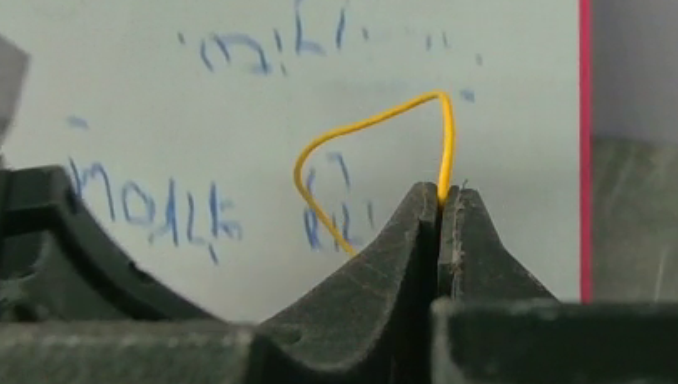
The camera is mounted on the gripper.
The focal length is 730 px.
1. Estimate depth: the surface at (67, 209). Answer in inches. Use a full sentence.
The surface at (67, 209) lies at roughly 8.3 inches from the camera.
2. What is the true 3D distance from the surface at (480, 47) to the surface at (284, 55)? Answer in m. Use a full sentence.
The vector from the surface at (480, 47) to the surface at (284, 55) has a length of 0.118 meters.
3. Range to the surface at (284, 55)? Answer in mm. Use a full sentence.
In this image, the depth of the surface at (284, 55) is roughly 443 millimeters.
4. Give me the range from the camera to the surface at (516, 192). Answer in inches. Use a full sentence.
The surface at (516, 192) sits 17.1 inches from the camera.
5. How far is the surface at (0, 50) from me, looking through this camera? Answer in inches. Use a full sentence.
Looking through the camera, the surface at (0, 50) is about 6.6 inches away.
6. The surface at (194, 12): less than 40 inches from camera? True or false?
True
